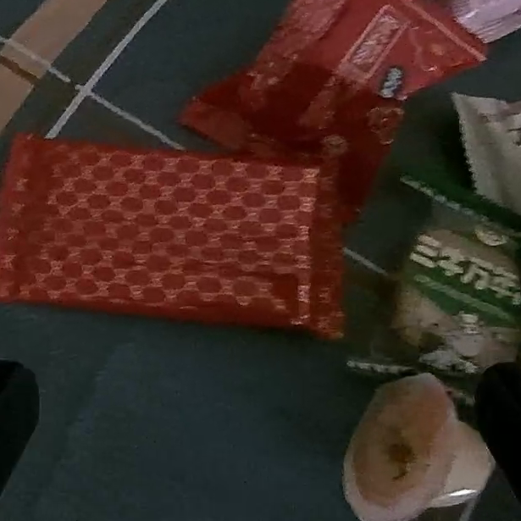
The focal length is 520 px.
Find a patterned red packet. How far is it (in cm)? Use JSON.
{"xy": [97, 226], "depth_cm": 16.3}
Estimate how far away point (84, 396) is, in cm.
15.7
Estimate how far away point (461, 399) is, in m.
0.153
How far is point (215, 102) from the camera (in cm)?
17.6
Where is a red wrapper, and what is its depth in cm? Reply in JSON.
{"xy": [357, 42], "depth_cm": 14.8}
